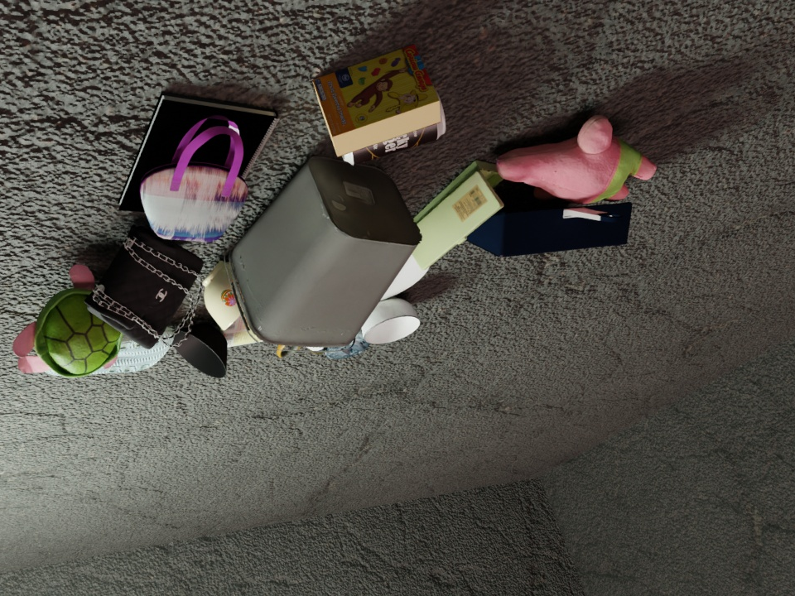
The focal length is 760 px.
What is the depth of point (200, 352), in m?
1.337
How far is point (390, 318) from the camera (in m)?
1.440
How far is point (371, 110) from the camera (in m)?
0.869
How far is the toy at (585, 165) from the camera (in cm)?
113.2
